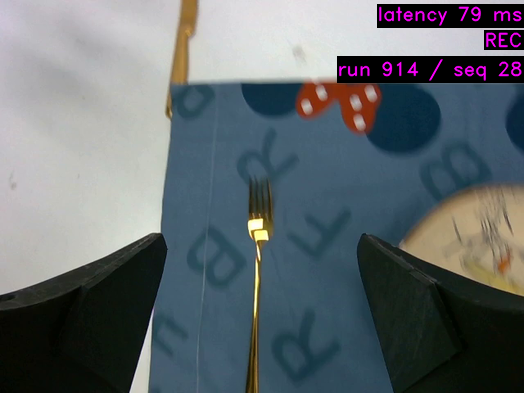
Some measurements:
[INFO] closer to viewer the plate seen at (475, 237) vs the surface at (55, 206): the plate seen at (475, 237)
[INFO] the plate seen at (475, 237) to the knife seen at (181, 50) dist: 0.343 metres
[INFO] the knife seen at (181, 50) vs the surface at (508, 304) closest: the surface at (508, 304)
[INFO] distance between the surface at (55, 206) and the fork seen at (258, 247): 0.234 metres
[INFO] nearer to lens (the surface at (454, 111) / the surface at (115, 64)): the surface at (454, 111)
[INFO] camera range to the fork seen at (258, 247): 0.309 metres
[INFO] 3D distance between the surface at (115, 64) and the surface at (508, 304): 0.411 metres
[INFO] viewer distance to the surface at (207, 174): 0.328 metres
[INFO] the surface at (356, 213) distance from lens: 0.298 metres
